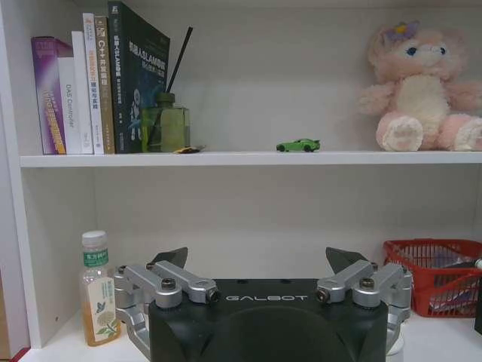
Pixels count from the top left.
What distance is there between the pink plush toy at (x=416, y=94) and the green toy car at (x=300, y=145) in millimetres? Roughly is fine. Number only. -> 263
